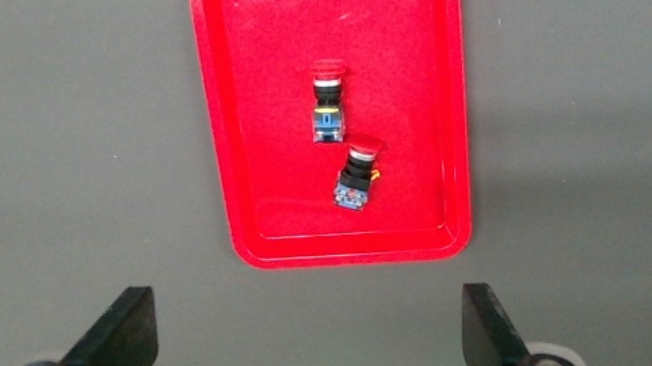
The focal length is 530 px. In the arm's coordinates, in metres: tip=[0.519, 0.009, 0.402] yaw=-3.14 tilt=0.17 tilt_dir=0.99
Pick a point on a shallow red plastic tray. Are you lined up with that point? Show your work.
Shallow red plastic tray: pixel (377, 10)
Where the gripper would land: (369, 92)
Gap right in the image ≈ 0.009 m
Gap up in the image ≈ 0.086 m
Image right, in the arm's axes = (cos(yaw), sin(yaw)) = (cos(-3.14), sin(-3.14)) = (-1.000, -0.002)
Image up, in the arm's axes = (-sin(yaw), cos(yaw)) = (0.002, -1.000)
Move = gap right × image right + gap up × image up = 0.009 × (-1.000, -0.002) + 0.086 × (0.002, -1.000) = (-0.009, -0.086) m
Target = tip + move = (0.519, 0.009) + (-0.009, -0.086) = (0.510, -0.077) m
Length of the move = √((-0.009)² + (-0.086)²) = 0.086 m
Lined up (within 0.02 m)? 0.086 ≥ 0.02, so no
